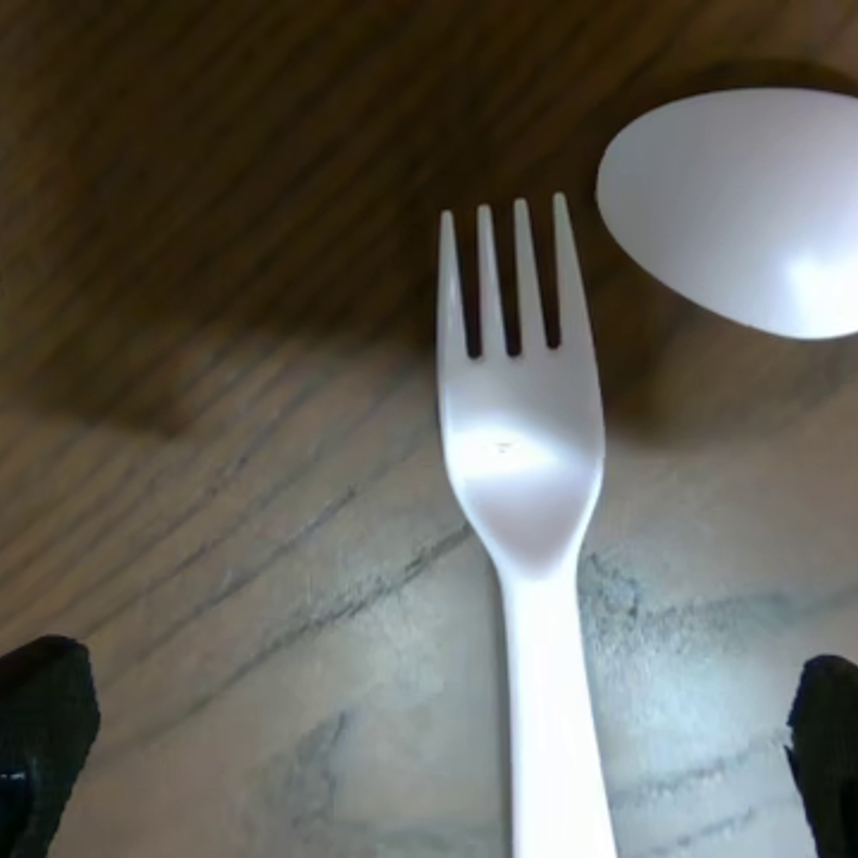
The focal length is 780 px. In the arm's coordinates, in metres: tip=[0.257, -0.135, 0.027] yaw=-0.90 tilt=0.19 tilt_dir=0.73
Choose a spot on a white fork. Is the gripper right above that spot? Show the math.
White fork: pixel (520, 465)
Going straight down, the gripper lands at: (439, 573)
Gap right in the picture ≈ 0.013 m
Gap up in the picture ≈ 0.021 m
Picture right, in the arm's axes = (cos(yaw), sin(yaw)) = (cos(-0.90), sin(-0.90)) = (0.622, -0.783)
Picture up, in the arm's axes = (-sin(yaw), cos(yaw)) = (0.783, 0.622)
Move = gap right × picture right + gap up × picture up = 0.013 × (0.622, -0.783) + 0.021 × (0.783, 0.622) = (0.025, 0.003) m
Goal = tip + move = (0.257, -0.135) + (0.025, 0.003) = (0.282, -0.132) m
Distance to move = √(0.025² + 0.003²) = 0.025 m
Lined up (within 0.02 m)? 0.025 ≥ 0.02, so no
